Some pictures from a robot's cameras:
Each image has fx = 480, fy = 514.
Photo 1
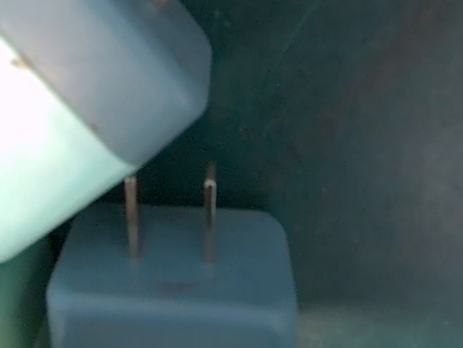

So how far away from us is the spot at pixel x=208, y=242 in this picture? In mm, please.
86
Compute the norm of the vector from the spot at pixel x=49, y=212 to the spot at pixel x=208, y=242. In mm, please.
29
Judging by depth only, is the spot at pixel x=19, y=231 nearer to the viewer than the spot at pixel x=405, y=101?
Yes
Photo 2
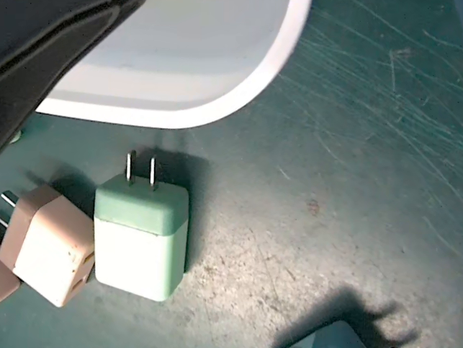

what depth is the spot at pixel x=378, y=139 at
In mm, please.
210
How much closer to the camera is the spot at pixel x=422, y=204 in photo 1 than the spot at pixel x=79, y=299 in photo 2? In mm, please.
171
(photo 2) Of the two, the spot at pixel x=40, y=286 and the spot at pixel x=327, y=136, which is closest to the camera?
spot at pixel x=327, y=136
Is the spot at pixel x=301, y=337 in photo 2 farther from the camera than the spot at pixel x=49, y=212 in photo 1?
Yes
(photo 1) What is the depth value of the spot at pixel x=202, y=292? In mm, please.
80
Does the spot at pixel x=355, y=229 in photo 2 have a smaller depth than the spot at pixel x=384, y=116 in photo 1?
No
